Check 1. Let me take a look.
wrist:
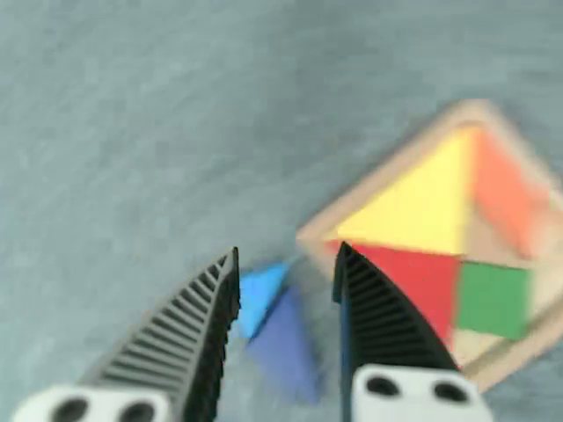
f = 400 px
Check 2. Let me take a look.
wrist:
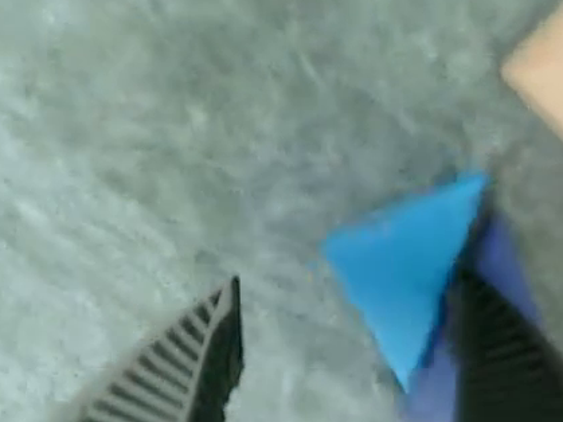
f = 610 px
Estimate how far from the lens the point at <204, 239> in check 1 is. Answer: Approx. 21.7 cm.
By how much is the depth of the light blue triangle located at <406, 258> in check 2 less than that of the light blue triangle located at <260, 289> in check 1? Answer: 8.6 cm.
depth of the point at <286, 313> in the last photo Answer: Approx. 13.5 cm.
